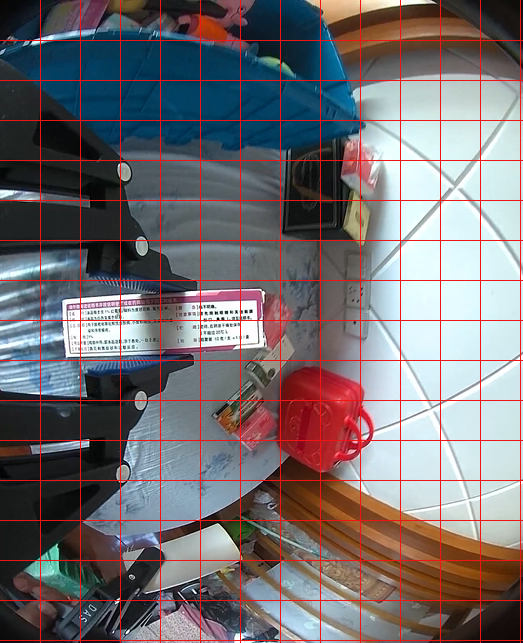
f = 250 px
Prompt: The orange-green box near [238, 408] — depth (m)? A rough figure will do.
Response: Roughly 0.62 metres.

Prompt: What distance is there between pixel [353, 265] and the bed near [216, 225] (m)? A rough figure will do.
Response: Roughly 0.40 metres.

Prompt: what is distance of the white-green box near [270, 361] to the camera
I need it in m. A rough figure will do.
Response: Roughly 0.63 metres.

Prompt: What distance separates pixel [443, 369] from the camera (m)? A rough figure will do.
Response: Roughly 0.49 metres.

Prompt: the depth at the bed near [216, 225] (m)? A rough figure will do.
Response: Roughly 0.50 metres.

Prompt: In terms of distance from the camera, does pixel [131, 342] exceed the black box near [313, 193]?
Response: Nope.

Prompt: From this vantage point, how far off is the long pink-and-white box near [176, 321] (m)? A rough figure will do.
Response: Roughly 0.11 metres.

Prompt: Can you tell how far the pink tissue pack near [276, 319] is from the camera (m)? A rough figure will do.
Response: Roughly 0.58 metres.

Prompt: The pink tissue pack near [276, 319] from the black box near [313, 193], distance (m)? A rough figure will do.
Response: Roughly 0.32 metres.

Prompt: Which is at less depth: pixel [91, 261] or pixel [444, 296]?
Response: Pixel [91, 261].

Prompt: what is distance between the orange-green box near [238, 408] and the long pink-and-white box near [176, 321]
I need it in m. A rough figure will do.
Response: Roughly 0.56 metres.

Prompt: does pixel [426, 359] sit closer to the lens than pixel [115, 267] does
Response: Nope.

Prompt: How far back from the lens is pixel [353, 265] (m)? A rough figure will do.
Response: Roughly 0.65 metres.

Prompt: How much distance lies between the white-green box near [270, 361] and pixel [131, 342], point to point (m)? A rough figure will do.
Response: Roughly 0.55 metres.

